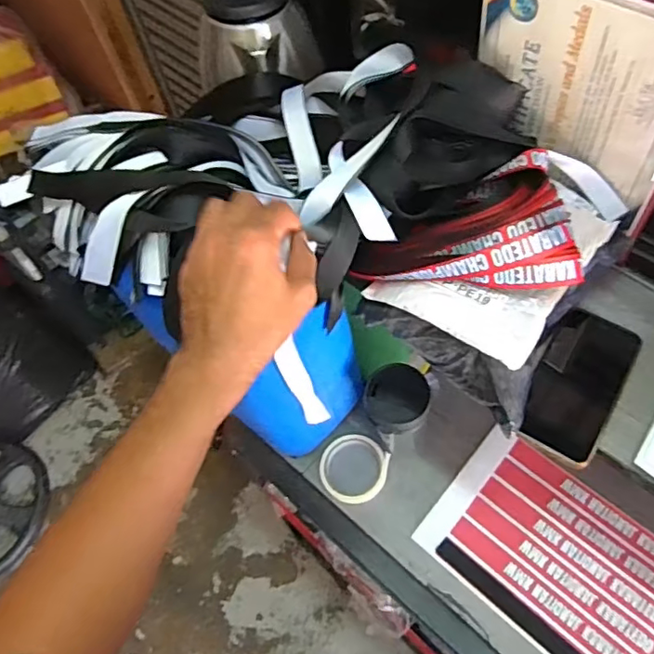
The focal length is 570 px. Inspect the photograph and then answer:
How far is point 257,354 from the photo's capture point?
15.84 inches

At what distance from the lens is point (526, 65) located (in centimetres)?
53.3

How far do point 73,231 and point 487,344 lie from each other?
408mm

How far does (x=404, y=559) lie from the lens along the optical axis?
77.3 centimetres

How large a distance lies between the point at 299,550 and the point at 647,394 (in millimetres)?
1199

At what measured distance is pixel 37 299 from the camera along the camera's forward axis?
166.9 cm

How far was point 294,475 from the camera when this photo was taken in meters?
0.887

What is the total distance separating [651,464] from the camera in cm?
49.5

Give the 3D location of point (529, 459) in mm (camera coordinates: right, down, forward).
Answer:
(296, 189, 803)

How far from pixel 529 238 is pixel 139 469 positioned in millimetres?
342

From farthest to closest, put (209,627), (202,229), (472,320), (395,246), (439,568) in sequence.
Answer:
(209,627), (439,568), (395,246), (472,320), (202,229)

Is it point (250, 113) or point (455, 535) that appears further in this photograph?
point (455, 535)

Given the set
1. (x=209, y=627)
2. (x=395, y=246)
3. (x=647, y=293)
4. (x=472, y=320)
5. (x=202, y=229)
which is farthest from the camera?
(x=209, y=627)

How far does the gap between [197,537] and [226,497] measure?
0.408 feet

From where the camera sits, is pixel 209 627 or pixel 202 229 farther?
pixel 209 627

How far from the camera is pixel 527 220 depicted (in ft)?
1.580

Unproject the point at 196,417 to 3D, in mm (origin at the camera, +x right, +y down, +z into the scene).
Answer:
(-84, 59, 385)

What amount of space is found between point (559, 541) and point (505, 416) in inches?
13.88

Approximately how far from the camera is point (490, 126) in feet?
1.742

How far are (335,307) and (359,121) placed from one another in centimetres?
18.7

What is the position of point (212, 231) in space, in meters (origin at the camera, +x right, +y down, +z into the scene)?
(-0.080, -0.069, 0.411)

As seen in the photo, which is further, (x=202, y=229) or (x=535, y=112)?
(x=535, y=112)

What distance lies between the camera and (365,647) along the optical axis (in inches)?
56.16
